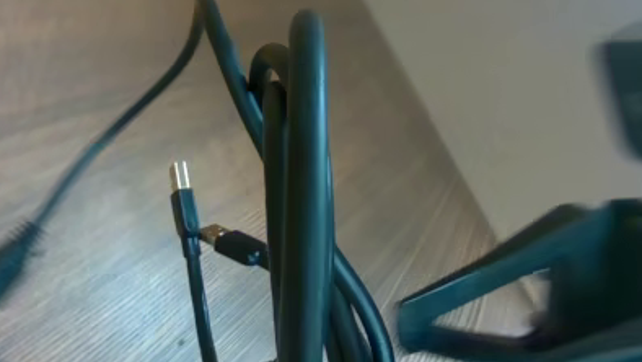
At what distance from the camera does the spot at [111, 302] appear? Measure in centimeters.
30.0

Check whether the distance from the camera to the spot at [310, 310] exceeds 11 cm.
Nope

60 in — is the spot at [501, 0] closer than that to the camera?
Yep

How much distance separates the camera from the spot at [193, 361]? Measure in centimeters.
32.7

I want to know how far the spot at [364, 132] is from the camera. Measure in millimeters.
643

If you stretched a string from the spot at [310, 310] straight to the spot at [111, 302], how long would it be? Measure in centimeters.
26.1

